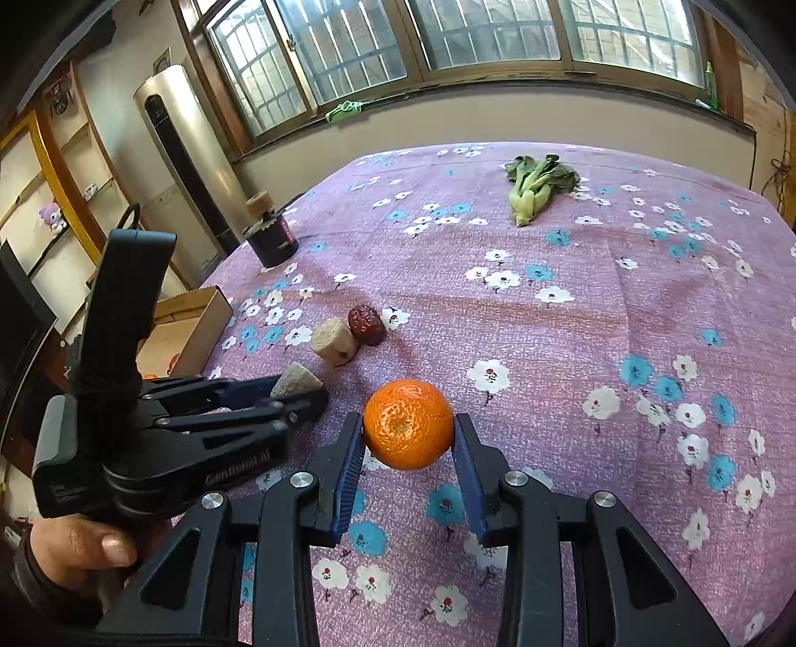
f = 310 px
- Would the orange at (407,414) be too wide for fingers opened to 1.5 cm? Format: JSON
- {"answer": true}
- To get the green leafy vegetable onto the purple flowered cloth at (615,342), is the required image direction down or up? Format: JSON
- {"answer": "down"}
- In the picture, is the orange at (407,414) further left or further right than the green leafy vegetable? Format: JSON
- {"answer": "left"}
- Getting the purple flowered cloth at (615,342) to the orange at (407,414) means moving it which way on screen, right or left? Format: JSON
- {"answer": "left"}
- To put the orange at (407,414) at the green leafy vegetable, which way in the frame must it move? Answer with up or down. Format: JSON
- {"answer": "up"}
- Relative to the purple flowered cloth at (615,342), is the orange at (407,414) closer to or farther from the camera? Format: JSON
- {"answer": "closer"}
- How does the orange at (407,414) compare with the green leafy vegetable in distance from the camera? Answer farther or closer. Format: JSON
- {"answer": "closer"}
